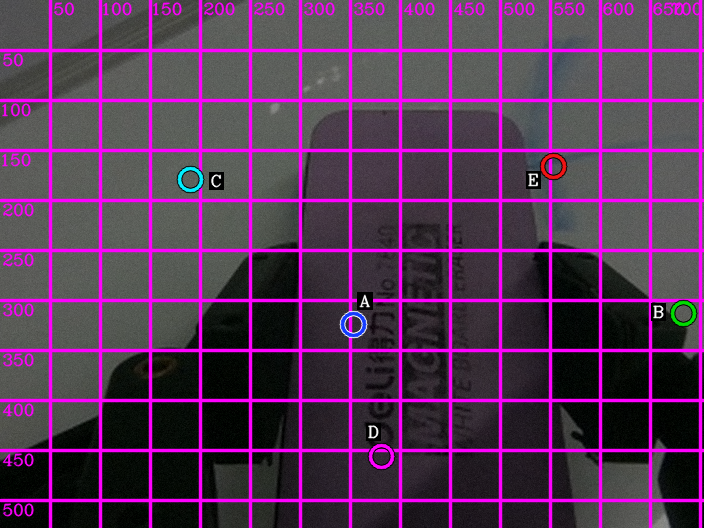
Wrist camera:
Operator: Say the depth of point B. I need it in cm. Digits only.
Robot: 12.0
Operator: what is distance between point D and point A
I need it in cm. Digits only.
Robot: 2.3
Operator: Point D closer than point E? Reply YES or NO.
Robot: YES.
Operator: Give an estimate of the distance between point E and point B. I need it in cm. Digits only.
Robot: 5.4
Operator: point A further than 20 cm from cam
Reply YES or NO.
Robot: NO.
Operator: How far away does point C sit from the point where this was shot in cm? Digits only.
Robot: 15.0
